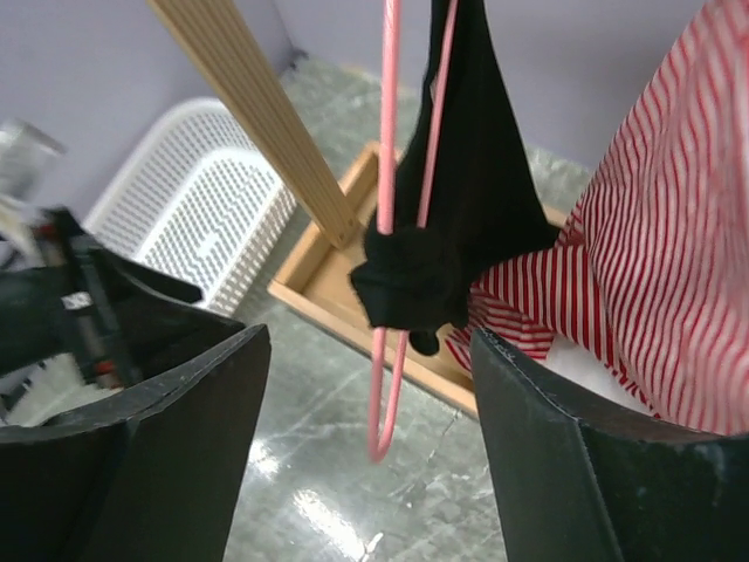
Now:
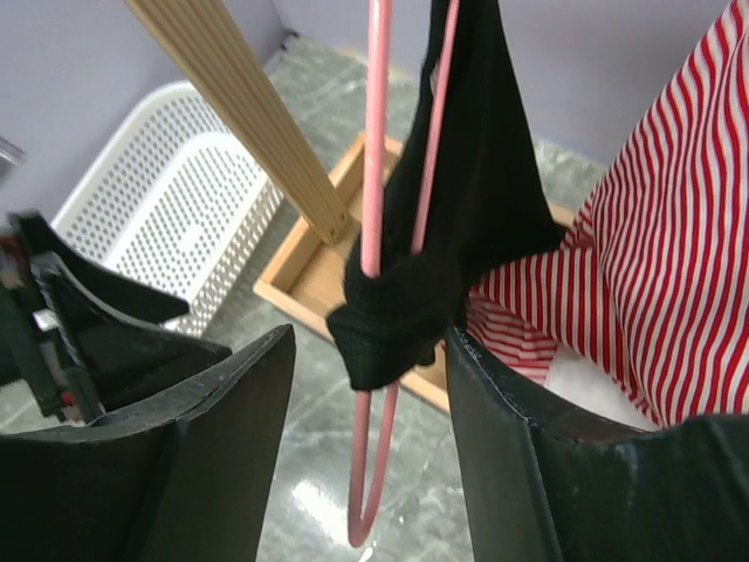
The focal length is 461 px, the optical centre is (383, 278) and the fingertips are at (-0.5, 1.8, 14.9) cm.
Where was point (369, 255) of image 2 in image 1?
[384, 217]
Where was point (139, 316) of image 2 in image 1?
[167, 293]
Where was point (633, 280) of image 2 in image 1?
[616, 268]
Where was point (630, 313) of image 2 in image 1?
[612, 296]
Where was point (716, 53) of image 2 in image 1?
[679, 64]
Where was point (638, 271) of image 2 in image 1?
[620, 260]
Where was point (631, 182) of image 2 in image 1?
[614, 181]
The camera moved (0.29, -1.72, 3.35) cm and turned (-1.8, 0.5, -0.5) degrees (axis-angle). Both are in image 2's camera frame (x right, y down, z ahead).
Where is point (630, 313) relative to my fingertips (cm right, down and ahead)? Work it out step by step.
In image 1: (612, 296)
Lens distortion: small
Without the rotation = (612, 296) rotated by (1.8, -0.5, 0.5) degrees = (607, 283)
Shift in y = 283 - 313 = -30 px
Pixels from centre = 283 - 278 = 5 px
Depth = (focal length * move down - pixels from centre * move ahead) / shift = (461 * (-1.72) - 5 * 3.35) / (-30) = (-792.92 - 16.75) / (-30) = -809.67 / (-30) = 27.0 cm
Right of the camera = (x - centre x) * depth / focal length = (630 - 383) * 27.0 / 461 = 14.5 cm
Down from the camera = (y - centre y) * depth / focal length = (313 - 278) * 27.0 / 461 = 2.0 cm
From the fingertips = (right, down, depth) - fingertips = (14.5, 2.0, 27.0) - (-0.5, 1.8, 14.9) = (15.0, 0.2, 12.1) cm
Between the fingers? no
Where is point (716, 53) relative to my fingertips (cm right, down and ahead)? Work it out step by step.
In image 1: (679, 64)
Lens distortion: small
Without the rotation = (679, 64) rotated by (1.8, -0.5, 0.5) degrees = (680, 50)
Shift in x = 680 - 716 = -36 px
Pixels from centre = 680 - 383 = 297 px
Depth = (focal length * move right - pixels from centre * move ahead) / shift = (461 * 0.29 - 297 * 3.35) / (-36) = (133.69 - 994.95) / (-36) = -861.26 / (-36) = 23.9 cm
Right of the camera ≈ 17.5 cm
Down from the camera ≈ -11.8 cm
From the fingertips = (right, down, depth) - fingertips = (17.5, -11.8, 23.9) - (-0.5, 1.8, 14.9) = (18.0, -13.6, 9.0) cm
Between the fingers? no
